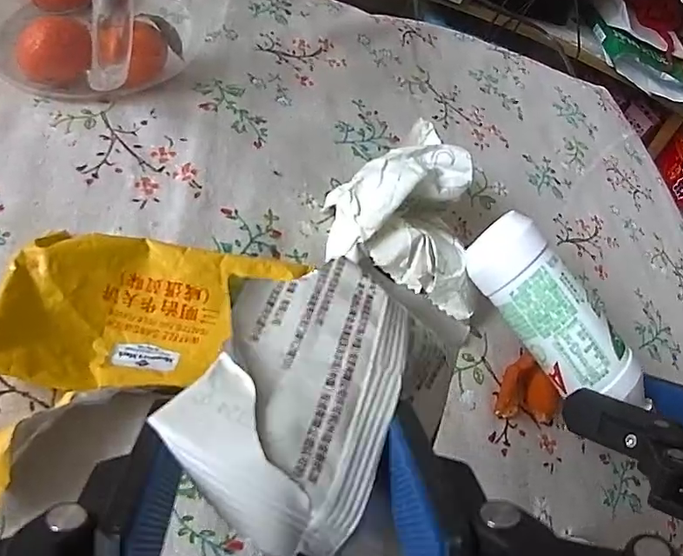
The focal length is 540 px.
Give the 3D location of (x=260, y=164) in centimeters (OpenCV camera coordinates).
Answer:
(-3.8, -5.4, 24.8)

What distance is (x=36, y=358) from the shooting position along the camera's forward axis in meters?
0.151

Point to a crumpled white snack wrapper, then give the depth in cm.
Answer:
(327, 378), 11.3 cm

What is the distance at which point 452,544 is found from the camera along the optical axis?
0.072 m

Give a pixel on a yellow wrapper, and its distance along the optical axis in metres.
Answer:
[109, 317], 0.177 metres

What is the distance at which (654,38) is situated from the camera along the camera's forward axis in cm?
84.4

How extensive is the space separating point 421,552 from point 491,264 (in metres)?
0.148

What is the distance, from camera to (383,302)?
0.134m

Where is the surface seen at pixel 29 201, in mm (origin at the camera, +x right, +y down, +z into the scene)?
(-130, -33, 194)

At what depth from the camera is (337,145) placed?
0.277 metres

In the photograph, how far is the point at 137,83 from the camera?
9.44 inches

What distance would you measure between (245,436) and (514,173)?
279mm

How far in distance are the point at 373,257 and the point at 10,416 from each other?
150 millimetres

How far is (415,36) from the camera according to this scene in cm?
37.1

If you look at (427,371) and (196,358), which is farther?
(196,358)

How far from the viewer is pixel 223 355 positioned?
0.110 m

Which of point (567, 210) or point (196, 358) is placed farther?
point (567, 210)

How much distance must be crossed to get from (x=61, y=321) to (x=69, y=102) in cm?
12.7

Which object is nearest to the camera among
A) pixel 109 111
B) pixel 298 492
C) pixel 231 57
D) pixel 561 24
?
pixel 298 492
